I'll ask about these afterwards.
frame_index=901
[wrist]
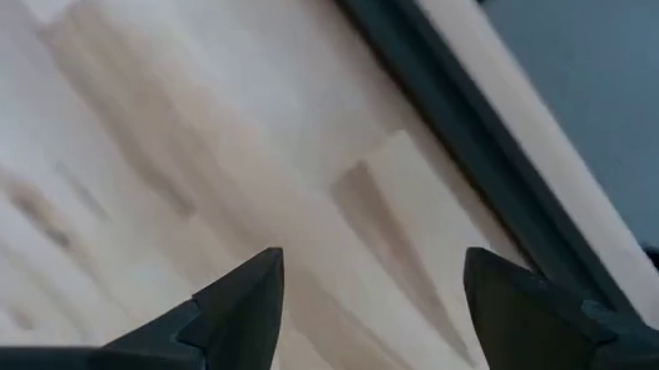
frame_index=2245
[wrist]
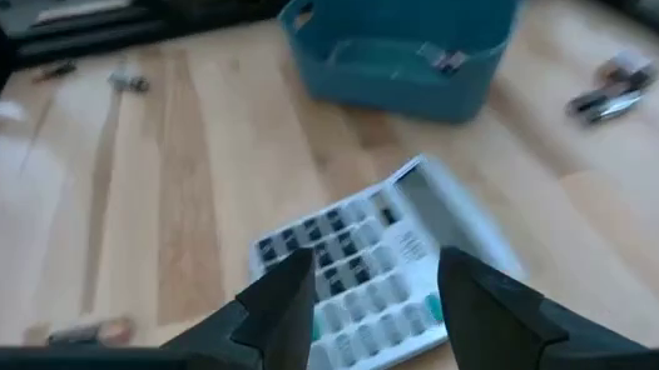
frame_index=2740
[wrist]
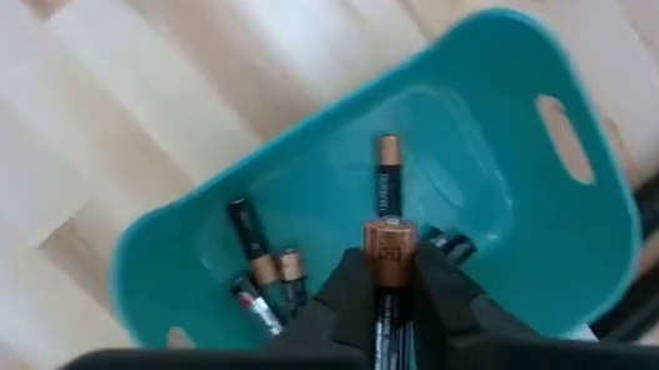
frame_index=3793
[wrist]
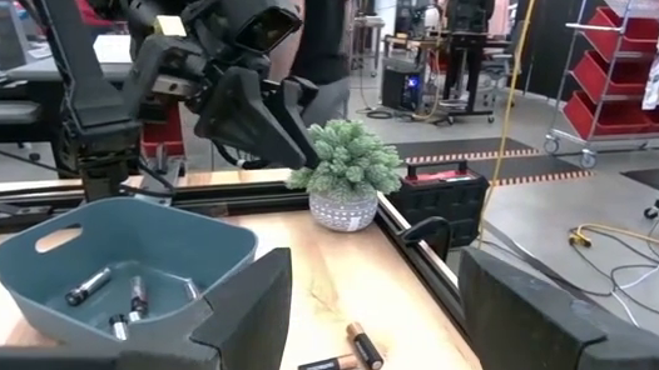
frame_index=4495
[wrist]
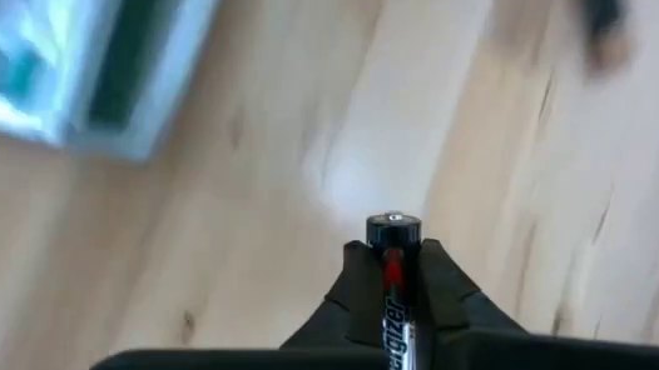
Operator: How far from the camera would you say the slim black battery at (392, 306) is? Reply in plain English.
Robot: The depth of the slim black battery at (392, 306) is 84 millimeters.
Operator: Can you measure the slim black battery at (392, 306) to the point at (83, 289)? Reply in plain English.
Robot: The actual distance between the slim black battery at (392, 306) and the point at (83, 289) is close to 115 millimeters.
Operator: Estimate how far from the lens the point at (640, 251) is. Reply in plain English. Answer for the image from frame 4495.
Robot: The camera is separated from the point at (640, 251) by 186 millimeters.
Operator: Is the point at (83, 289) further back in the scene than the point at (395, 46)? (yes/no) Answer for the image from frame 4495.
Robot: no
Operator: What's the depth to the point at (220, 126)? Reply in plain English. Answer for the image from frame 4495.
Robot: The range from the camera to the point at (220, 126) is 151 millimeters.
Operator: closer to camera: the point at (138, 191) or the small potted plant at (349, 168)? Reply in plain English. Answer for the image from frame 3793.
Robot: In the depth comparison of the point at (138, 191) and the small potted plant at (349, 168), the closer one is the small potted plant at (349, 168).
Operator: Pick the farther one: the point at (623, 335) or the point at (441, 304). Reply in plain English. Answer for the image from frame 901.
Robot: Given the point at (623, 335) and the point at (441, 304), the farther one from the lens is the point at (441, 304).
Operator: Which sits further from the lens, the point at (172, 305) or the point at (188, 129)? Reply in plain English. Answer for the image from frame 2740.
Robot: In terms of distance to the camera, between the point at (188, 129) and the point at (172, 305) the larger belongs to the point at (188, 129).
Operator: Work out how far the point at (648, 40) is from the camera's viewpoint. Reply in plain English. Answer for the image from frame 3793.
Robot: Measured from the camera, the point at (648, 40) is 3044 millimeters away.
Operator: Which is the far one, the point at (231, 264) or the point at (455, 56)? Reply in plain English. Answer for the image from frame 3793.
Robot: Checking the point at (231, 264) against the point at (455, 56), the farther from the camera turns out to be the point at (455, 56).
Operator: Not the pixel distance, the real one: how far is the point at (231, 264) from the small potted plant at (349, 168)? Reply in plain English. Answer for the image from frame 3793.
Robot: The distance separating the point at (231, 264) and the small potted plant at (349, 168) is roughly 179 millimeters.
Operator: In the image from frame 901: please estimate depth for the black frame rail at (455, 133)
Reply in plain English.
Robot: The distance between the lens and the black frame rail at (455, 133) is 157 millimeters.
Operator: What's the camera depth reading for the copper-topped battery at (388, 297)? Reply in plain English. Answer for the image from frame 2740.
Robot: The copper-topped battery at (388, 297) is at a depth of 91 millimeters.
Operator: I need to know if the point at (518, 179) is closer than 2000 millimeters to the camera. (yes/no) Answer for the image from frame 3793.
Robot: no
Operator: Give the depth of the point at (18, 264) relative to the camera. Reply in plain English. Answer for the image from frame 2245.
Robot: Along the camera's viewing axis, the point at (18, 264) is 305 millimeters out.
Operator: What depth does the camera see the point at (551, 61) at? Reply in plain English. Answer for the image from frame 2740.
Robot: The point at (551, 61) has a depth from the camera of 166 millimeters.
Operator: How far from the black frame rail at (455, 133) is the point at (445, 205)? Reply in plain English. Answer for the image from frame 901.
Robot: The real-world distance between the point at (445, 205) and the black frame rail at (455, 133) is approximately 30 millimeters.
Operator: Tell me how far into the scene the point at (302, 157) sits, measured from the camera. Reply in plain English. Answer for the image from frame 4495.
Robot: The photo places the point at (302, 157) at a depth of 157 millimeters.
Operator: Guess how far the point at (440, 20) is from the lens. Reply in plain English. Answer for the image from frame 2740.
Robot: The depth of the point at (440, 20) is 231 millimeters.
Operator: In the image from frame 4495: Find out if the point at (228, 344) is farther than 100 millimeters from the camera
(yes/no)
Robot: yes
